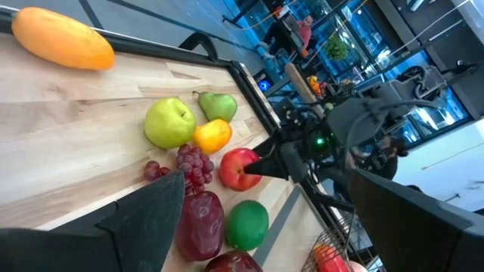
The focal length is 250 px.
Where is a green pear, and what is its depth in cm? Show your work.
Position in the image: (217, 103)
Endpoints: (200, 105), (237, 108)
Span in the image = sqrt((237 - 200)^2 + (108 - 105)^2) = 37 px
Real span ≈ 8.0 cm
Depth = focal length * real span / span in the image = 250 * 8.0 / 37 = 54.1 cm
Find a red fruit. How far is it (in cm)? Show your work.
Position in the image: (240, 157)
Endpoints: (237, 149), (241, 190)
Span in the image = sqrt((241 - 237)^2 + (190 - 149)^2) = 41 px
Real span ≈ 7.6 cm
Depth = focal length * real span / span in the image = 250 * 7.6 / 41 = 46.3 cm
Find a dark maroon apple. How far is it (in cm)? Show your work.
Position in the image: (236, 261)
Endpoints: (209, 261), (255, 261)
Span in the image = 255 - 209 = 46 px
Real span ≈ 5.7 cm
Depth = focal length * real span / span in the image = 250 * 5.7 / 46 = 31.0 cm
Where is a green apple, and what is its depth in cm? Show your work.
Position in the image: (170, 121)
Endpoints: (146, 134), (192, 111)
Span in the image = sqrt((192 - 146)^2 + (134 - 111)^2) = 51 px
Real span ≈ 7.7 cm
Depth = focal length * real span / span in the image = 250 * 7.7 / 51 = 37.7 cm
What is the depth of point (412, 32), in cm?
376.2
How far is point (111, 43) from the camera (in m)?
0.398
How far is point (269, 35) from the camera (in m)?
4.201
